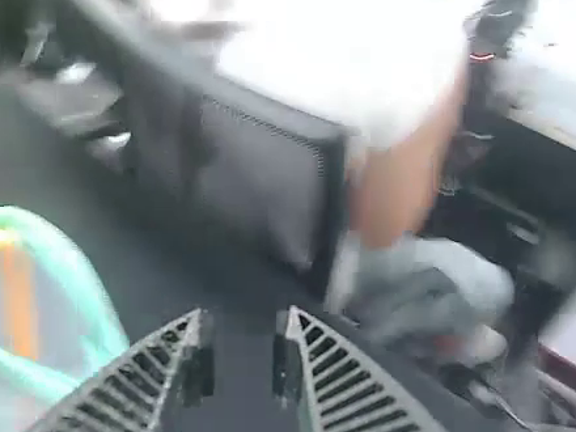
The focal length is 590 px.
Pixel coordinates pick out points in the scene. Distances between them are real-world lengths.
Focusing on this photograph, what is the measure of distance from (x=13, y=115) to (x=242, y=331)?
14.71 inches

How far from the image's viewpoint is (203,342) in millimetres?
126

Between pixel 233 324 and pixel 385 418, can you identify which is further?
pixel 233 324

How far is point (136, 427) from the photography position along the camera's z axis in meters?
0.09

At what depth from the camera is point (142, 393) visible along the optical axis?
0.10 metres

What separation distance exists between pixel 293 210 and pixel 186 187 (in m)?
0.12

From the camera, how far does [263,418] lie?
441 mm

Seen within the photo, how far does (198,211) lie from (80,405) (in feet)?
1.72

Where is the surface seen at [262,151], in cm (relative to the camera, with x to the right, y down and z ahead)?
(-2.7, -6.8, 62.2)

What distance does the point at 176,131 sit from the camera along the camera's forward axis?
67.8 centimetres

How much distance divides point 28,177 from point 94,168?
0.227 ft

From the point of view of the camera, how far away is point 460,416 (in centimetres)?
49.7

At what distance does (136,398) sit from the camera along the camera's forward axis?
3.96 inches

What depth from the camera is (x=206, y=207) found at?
62.4cm

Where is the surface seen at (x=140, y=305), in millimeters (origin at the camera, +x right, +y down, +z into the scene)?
(-124, 75, 492)

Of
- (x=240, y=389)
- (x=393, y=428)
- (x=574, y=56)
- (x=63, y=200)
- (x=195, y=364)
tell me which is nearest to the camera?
(x=393, y=428)

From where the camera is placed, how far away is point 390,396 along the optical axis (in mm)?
101

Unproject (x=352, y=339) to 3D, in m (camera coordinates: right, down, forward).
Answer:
(0.057, 0.110, 0.530)

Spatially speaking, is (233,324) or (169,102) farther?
(169,102)

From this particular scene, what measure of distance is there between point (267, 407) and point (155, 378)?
360 millimetres

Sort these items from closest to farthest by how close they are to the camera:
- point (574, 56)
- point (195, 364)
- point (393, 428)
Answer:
1. point (393, 428)
2. point (195, 364)
3. point (574, 56)

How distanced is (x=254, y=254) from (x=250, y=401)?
0.17m

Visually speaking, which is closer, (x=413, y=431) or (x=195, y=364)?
(x=413, y=431)
